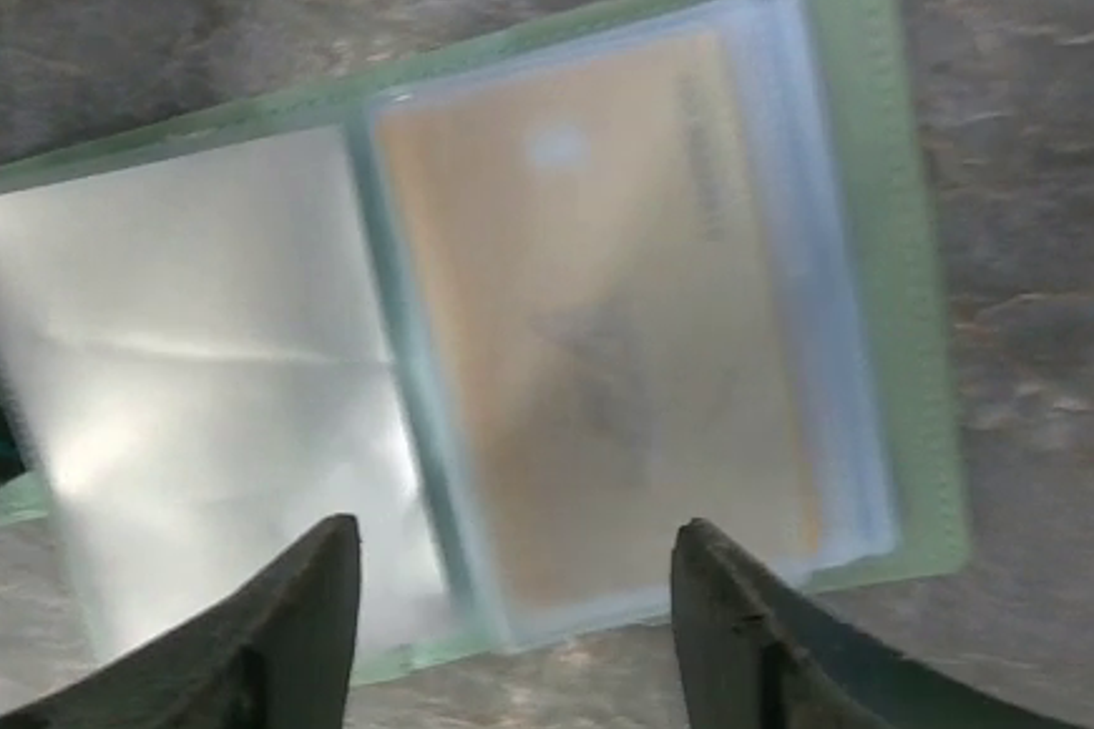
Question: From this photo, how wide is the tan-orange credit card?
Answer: 2.2 inches

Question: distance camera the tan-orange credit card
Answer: Maybe 6.2 inches.

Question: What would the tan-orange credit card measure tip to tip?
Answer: About 3.5 inches.

